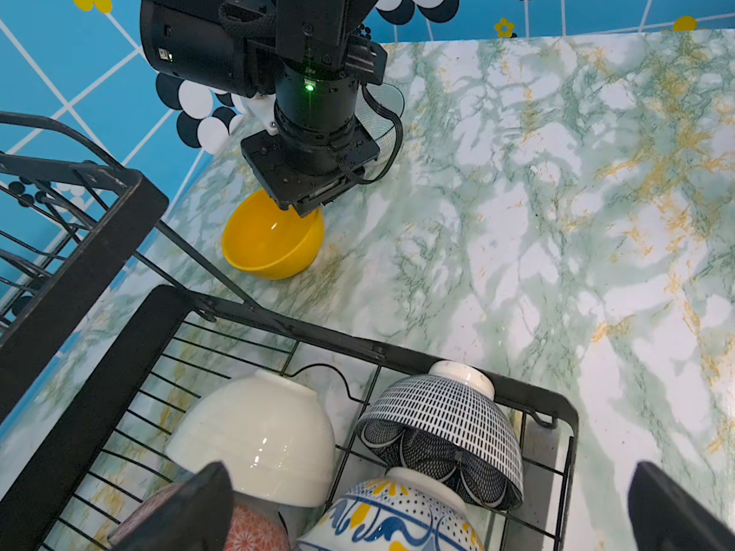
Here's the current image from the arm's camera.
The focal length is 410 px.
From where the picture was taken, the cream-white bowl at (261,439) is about 26.8 cm away.
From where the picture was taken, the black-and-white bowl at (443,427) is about 22.3 cm away.
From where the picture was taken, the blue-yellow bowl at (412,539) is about 20.5 cm away.
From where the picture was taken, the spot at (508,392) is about 27.8 cm away.
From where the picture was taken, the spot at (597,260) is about 35.3 cm away.
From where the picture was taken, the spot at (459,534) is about 21.7 cm away.
